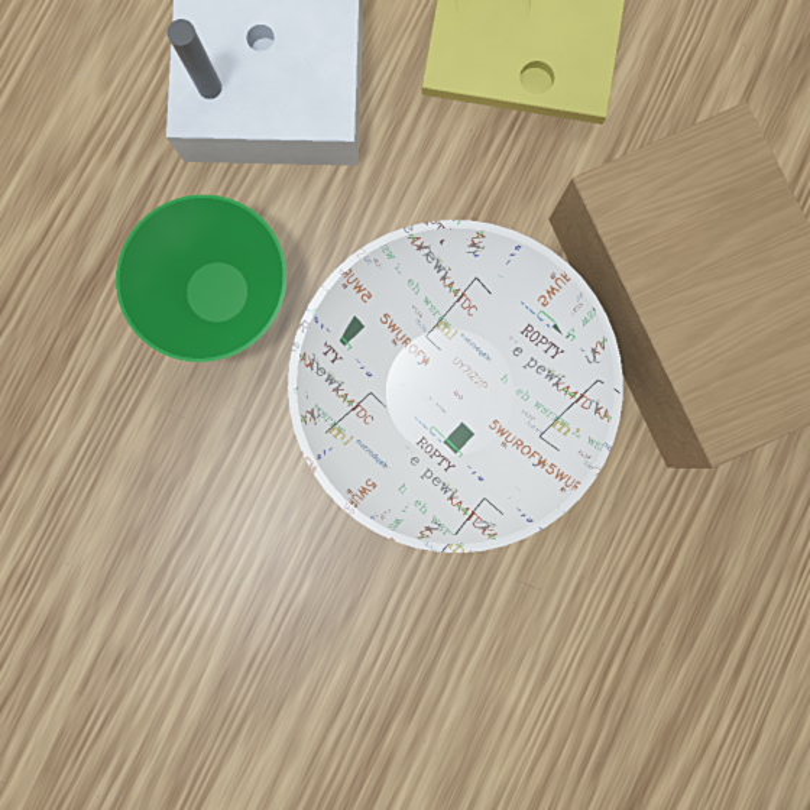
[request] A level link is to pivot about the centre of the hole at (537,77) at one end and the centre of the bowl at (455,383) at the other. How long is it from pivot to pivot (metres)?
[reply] ~0.186 m
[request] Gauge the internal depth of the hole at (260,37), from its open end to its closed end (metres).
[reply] ~0.013 m
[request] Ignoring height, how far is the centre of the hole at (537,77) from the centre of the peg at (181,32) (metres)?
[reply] ~0.180 m
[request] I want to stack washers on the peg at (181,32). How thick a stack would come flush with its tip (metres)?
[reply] ~0.049 m
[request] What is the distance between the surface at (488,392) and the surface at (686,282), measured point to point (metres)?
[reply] ~0.116 m
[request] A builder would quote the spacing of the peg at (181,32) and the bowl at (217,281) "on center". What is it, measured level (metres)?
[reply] ~0.104 m
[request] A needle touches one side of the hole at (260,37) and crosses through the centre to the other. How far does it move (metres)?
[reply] ~0.015 m
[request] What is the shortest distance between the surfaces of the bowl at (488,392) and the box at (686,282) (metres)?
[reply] ~0.010 m
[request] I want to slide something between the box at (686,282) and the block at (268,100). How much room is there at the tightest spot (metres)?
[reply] ~0.113 m
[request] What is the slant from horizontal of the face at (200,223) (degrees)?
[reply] ~51°
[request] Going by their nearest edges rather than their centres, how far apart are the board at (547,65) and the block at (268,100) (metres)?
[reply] ~0.035 m
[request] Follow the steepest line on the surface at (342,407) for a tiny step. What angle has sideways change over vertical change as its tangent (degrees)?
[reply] ~46°
